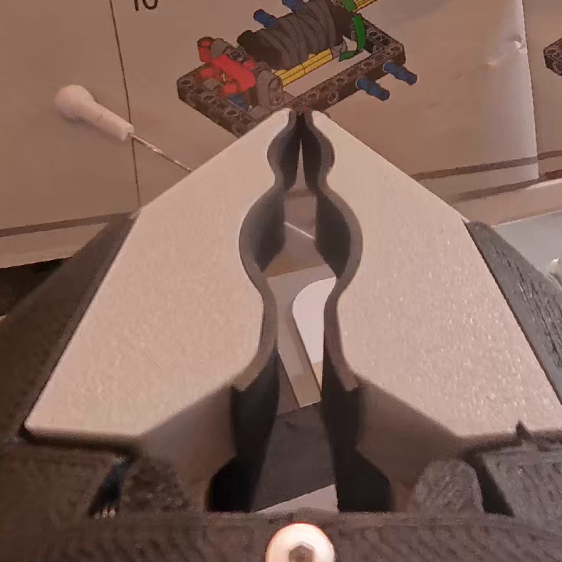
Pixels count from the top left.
measured depth of pixel (211, 231):
9.4 cm.
distance camera to pixel (484, 493):
6.4 cm.
pixel (28, 348) depth:
7.8 cm.
pixel (28, 348) → pixel (484, 493) length:
5.7 cm.
